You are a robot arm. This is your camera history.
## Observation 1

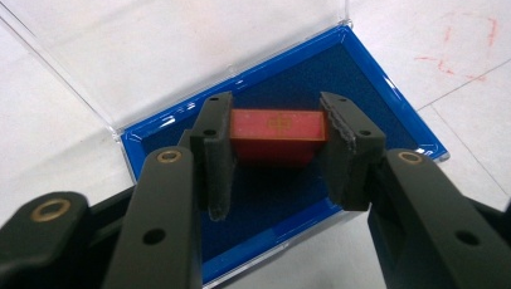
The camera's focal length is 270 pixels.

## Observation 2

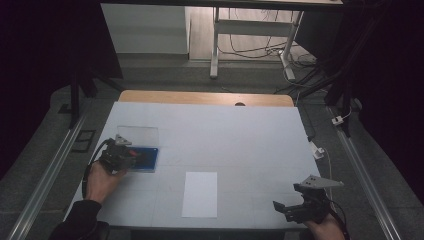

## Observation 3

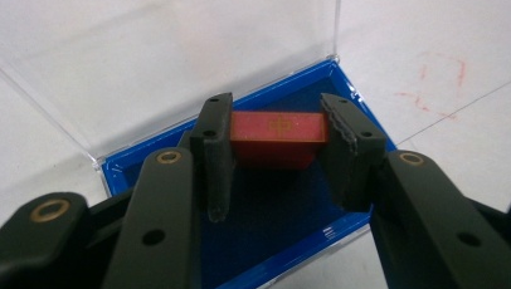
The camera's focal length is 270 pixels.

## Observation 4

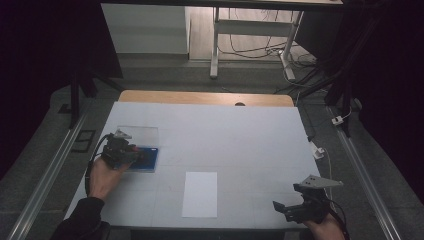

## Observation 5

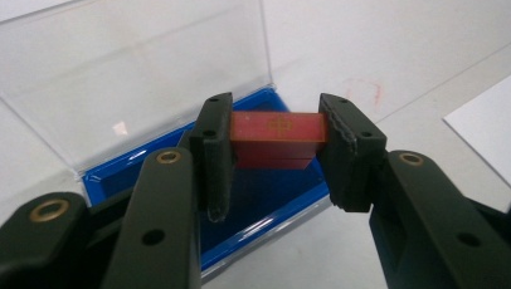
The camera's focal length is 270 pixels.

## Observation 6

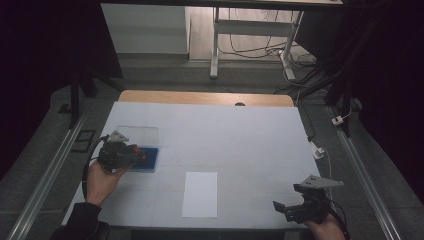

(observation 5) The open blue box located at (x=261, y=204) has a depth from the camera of 159 mm.
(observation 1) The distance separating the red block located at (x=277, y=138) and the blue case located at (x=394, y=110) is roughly 68 mm.
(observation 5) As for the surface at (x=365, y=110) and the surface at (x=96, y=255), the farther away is the surface at (x=365, y=110).
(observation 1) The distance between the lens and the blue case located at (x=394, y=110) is 129 mm.
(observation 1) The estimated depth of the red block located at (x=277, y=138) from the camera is 97 mm.
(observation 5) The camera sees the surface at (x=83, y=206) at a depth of 62 mm.
